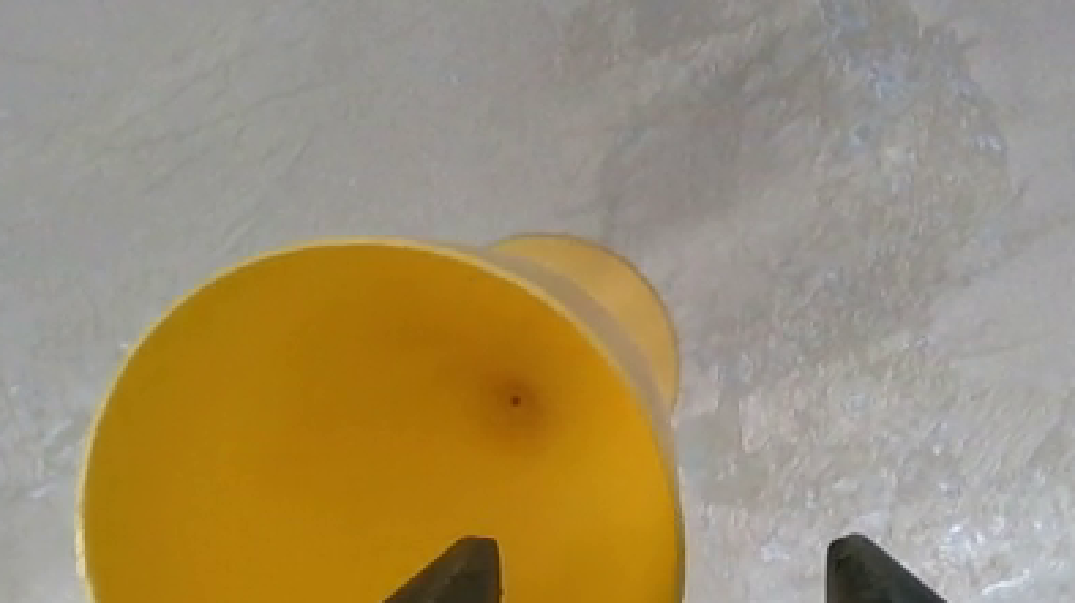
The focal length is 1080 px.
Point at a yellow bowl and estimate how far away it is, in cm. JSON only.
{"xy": [353, 405], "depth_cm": 19.2}
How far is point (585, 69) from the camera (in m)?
0.29
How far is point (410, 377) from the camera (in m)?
0.20
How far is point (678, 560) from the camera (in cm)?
14.3
